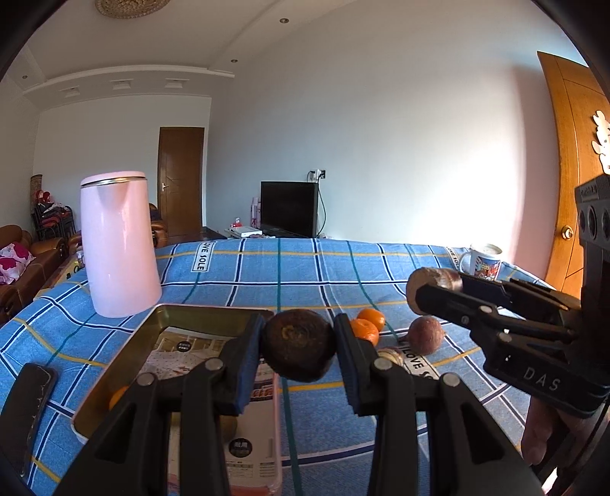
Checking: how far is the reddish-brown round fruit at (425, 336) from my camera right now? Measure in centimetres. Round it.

23

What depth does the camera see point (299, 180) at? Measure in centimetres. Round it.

204

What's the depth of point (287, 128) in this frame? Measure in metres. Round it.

2.04

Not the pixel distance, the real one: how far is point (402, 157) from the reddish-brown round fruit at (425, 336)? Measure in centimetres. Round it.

136

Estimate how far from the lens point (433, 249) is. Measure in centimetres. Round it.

54

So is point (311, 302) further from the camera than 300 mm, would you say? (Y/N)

Y.

